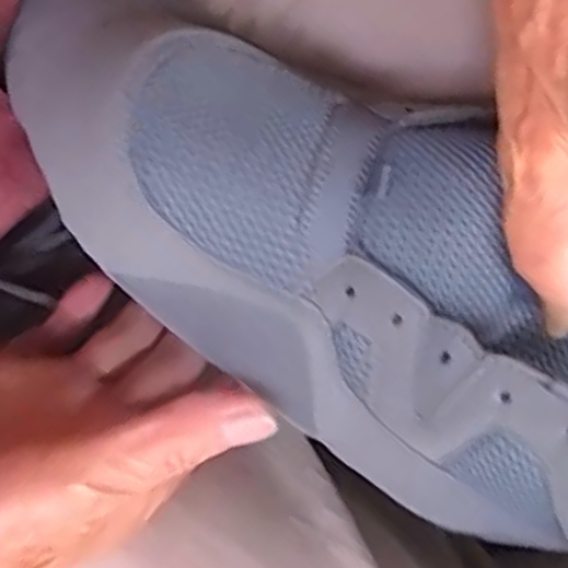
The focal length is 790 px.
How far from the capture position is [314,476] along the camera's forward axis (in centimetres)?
29.9

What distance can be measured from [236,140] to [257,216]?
0.88 inches

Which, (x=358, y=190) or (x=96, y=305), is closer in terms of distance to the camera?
(x=358, y=190)

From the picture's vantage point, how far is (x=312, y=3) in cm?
28.5

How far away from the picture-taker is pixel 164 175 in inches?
8.59

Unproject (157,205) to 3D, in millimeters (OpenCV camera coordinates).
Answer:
(-34, -22, 219)

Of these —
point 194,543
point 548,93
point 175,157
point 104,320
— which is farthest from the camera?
point 104,320

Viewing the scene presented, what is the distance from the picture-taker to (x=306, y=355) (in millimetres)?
240

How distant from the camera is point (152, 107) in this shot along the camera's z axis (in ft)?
0.72

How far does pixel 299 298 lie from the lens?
0.23 metres

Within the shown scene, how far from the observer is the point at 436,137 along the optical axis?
0.23 meters

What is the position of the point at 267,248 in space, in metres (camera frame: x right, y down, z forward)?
(-0.004, -0.010, 0.225)

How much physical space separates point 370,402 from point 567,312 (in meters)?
0.06

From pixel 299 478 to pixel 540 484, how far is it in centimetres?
9.8

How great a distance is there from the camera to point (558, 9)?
0.620ft

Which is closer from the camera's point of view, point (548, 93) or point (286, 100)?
point (548, 93)

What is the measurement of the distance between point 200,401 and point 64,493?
42mm

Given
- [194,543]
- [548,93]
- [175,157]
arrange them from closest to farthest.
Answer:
[548,93] → [175,157] → [194,543]

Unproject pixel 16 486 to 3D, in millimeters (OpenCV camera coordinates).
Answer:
(-67, 51, 223)

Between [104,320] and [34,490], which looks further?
[104,320]

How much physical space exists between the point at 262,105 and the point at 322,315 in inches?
2.49

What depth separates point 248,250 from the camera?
0.23 m

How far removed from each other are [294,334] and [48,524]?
3.12 inches
